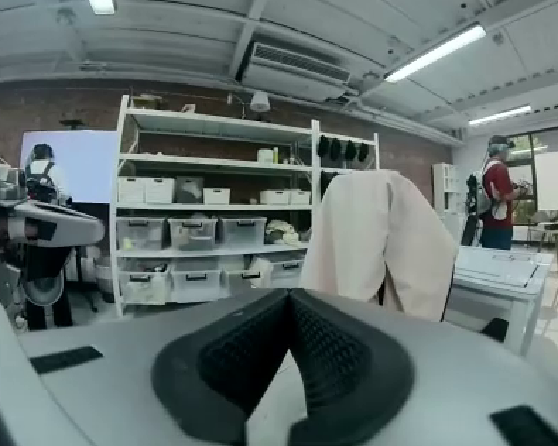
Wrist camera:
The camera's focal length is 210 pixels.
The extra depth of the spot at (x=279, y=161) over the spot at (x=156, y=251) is 2.6 feet.
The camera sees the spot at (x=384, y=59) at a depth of 6.9 feet.
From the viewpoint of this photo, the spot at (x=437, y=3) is 3.4 feet away.
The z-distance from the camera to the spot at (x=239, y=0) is 4.4 feet.
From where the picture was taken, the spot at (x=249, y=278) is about 6.3 feet away.
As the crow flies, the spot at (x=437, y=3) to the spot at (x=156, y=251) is 11.6 feet.
